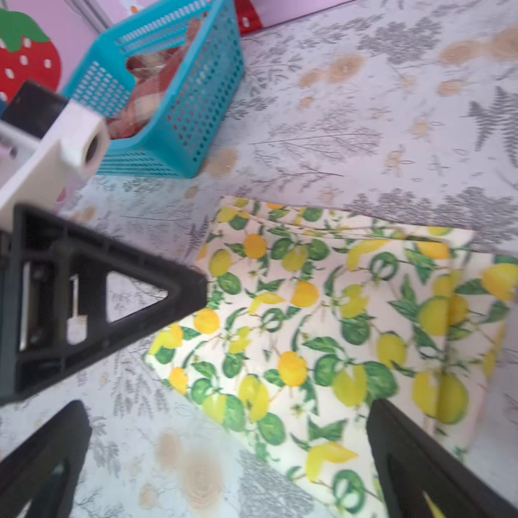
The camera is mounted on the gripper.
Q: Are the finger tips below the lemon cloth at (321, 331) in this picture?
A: Yes
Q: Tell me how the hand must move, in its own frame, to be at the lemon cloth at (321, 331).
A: Right: 75 millimetres / down: 67 millimetres / forward: 115 millimetres
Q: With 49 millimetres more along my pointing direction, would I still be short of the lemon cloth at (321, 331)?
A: Yes
